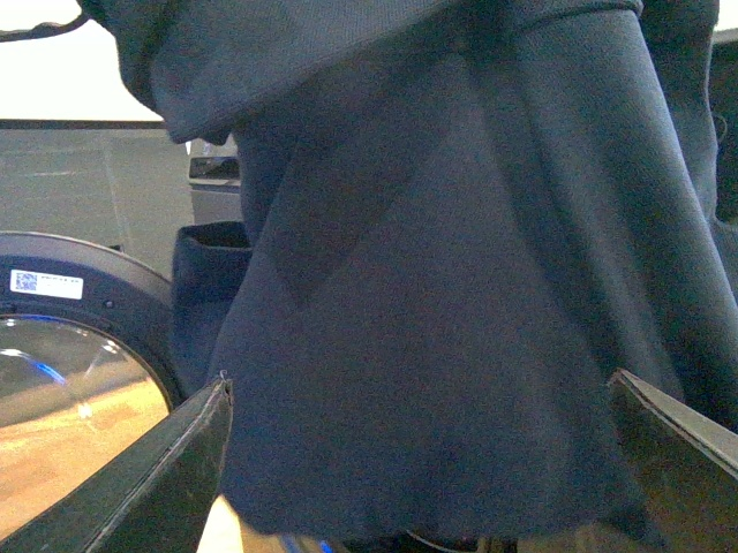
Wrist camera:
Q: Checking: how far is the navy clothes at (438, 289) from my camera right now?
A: Roughly 0.159 m from the viewpoint.
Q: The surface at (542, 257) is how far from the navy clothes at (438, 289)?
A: Somewhere around 0.036 m.
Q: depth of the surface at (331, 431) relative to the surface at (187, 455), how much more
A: Something like 0.100 m.
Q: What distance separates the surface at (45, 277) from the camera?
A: Approximately 0.511 m.
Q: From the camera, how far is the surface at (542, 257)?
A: 0.150 m or so.
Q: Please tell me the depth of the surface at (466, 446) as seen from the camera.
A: The camera is 0.162 m from the surface at (466, 446).
